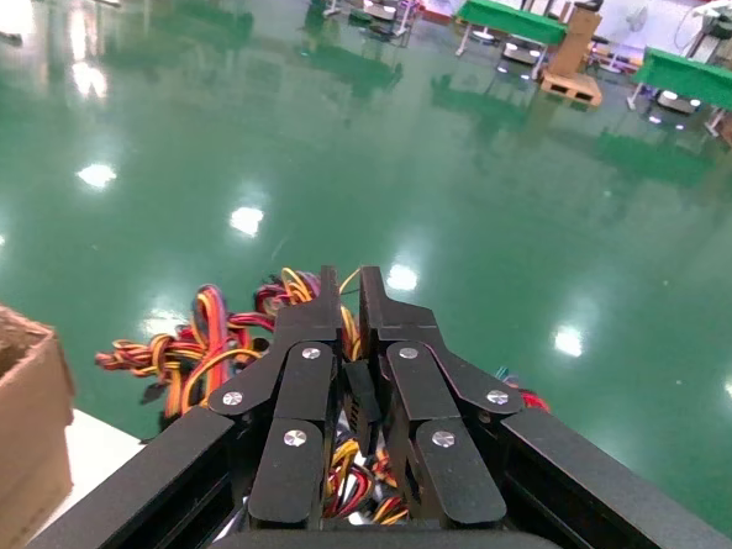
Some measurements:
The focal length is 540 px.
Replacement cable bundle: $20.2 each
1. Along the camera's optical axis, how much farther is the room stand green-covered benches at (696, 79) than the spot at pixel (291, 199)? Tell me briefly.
Looks like 3.61 m.
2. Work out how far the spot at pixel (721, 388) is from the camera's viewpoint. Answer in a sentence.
That's 2.54 m.
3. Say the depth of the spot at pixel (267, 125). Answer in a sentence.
The camera is 3.47 m from the spot at pixel (267, 125).
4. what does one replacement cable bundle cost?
One replacement cable bundle costs $20.2.
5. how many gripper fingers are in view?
Two fingers
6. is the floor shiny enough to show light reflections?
Yes, bright light reflections show on the floor.
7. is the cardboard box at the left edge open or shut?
It looks open at the top.
